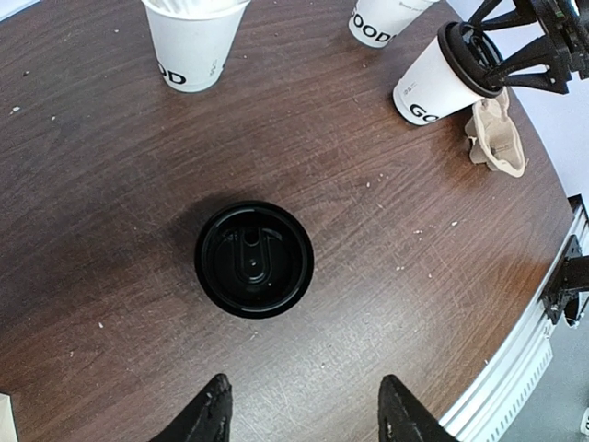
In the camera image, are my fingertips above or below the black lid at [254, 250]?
The fingertips appear below the black lid at [254, 250] in the camera image.
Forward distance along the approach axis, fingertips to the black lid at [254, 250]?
About 150 mm along the axis.
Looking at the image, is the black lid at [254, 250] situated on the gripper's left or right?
For the black lid at [254, 250], it's left.
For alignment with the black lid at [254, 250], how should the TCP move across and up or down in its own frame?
You'd move 41 mm to the left and 28 mm down.
